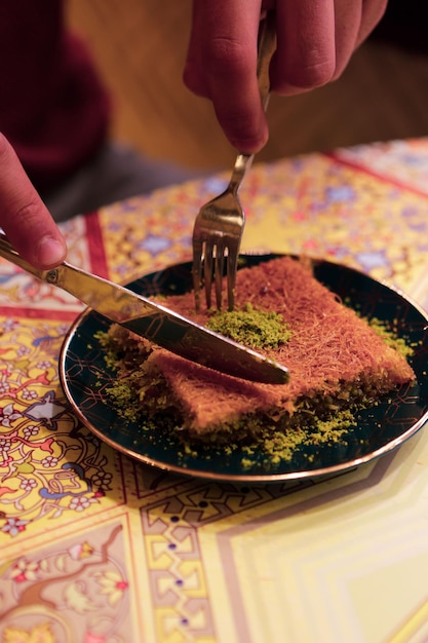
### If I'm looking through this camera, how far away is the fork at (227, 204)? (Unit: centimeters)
It's roughly 47.9 cm from the lens.

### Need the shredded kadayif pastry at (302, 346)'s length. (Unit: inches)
Around 4.7 in, longest side.

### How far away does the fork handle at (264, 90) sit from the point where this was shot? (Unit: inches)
Looks like 19.2 in.

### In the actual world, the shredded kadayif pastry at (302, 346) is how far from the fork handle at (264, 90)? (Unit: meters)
Best guess: 0.126 m.

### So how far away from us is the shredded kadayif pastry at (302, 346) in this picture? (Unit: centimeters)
About 44.2 cm.

